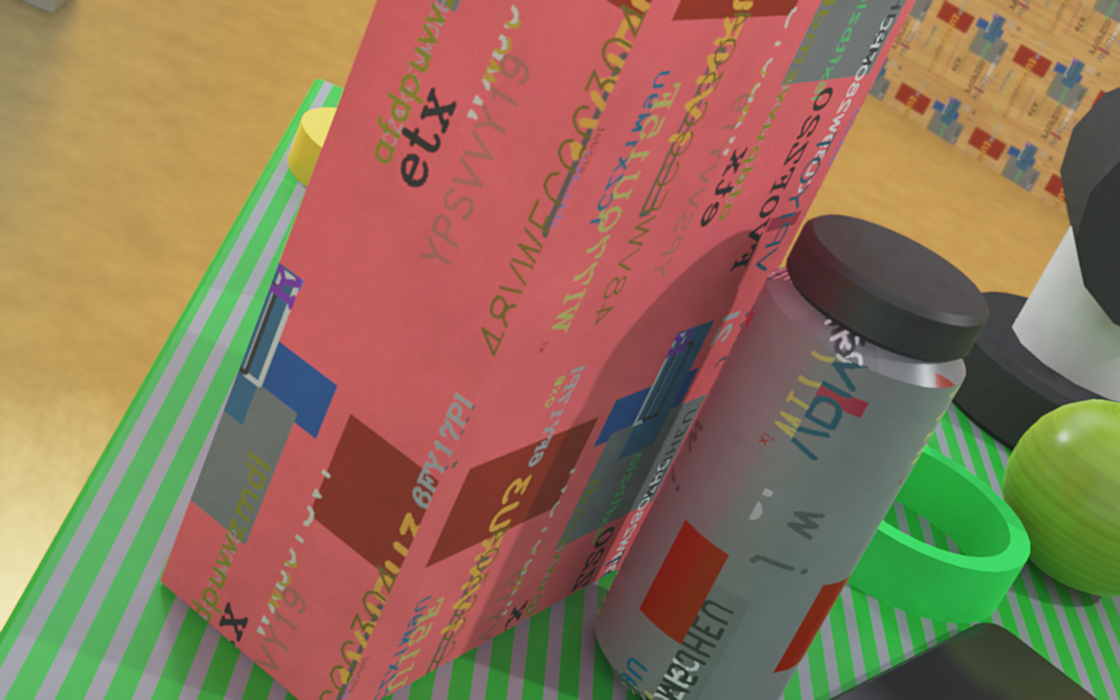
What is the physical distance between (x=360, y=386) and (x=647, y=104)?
0.10 m

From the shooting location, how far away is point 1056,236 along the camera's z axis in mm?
3631

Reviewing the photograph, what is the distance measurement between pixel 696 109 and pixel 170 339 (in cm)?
24.4

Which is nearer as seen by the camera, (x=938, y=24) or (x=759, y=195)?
(x=759, y=195)

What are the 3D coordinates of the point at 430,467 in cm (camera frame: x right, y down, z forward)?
(-3.1, 2.8, 43.2)

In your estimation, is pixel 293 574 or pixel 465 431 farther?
pixel 293 574

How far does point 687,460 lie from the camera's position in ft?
1.68

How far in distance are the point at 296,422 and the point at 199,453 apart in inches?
4.25

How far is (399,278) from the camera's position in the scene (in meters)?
0.43

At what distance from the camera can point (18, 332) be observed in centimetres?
179.7

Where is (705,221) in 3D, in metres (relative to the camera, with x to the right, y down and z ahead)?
(0.038, -0.034, 0.475)

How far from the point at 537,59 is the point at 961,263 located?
9.579 feet

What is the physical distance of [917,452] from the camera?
0.49 meters

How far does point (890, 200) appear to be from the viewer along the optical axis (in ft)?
11.11

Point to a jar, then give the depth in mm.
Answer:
(790,464), 485 mm

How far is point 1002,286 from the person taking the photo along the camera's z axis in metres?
3.21

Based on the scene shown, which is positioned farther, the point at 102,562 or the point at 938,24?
the point at 938,24

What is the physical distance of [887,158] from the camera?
3632mm
